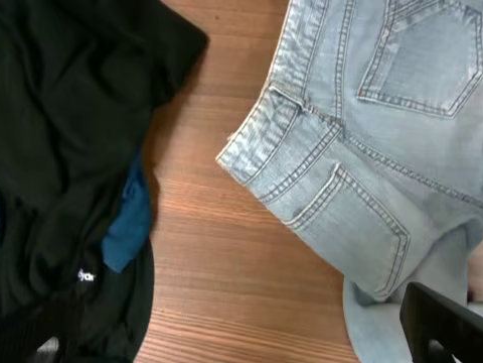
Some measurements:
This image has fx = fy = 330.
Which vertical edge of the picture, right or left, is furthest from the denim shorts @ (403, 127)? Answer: Left
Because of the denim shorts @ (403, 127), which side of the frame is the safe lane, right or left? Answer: Left
